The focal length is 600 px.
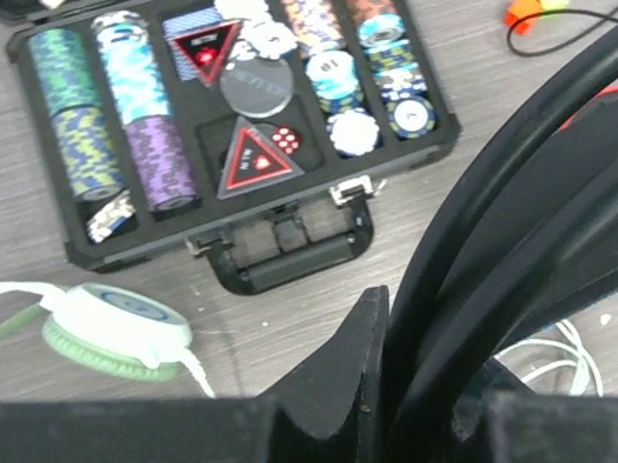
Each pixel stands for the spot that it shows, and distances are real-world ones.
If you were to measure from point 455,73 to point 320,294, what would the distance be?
24.7cm

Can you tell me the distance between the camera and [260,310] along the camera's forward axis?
53.6 centimetres

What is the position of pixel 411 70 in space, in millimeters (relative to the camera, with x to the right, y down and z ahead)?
(88, -137, 501)

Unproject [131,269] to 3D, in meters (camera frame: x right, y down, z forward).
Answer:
(-0.150, 0.033, 0.548)

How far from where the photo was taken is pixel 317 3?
19.97 inches

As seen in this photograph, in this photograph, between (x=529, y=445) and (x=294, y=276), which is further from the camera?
(x=294, y=276)

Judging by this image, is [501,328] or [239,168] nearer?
[501,328]

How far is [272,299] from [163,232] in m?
0.109

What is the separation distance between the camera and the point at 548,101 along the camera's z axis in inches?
3.39

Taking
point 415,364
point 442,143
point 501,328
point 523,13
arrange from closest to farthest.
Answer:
point 501,328 < point 415,364 < point 442,143 < point 523,13

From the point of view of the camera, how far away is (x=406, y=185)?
0.547 meters

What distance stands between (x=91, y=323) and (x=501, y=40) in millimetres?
438

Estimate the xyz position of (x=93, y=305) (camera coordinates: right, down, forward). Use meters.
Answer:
(-0.149, 0.052, 0.451)

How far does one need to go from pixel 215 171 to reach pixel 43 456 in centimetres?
48.5

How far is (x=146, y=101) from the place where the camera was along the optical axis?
1.641 feet

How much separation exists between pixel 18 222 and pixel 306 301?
0.257m

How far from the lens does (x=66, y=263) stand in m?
0.553

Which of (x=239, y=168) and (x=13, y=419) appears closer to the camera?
(x=13, y=419)

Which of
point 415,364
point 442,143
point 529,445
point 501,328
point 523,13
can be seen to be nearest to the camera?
point 529,445

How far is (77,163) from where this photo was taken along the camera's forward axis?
1.628 ft

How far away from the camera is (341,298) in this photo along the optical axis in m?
0.533

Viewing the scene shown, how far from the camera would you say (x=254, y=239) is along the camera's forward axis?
537 millimetres

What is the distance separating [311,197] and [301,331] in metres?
0.119
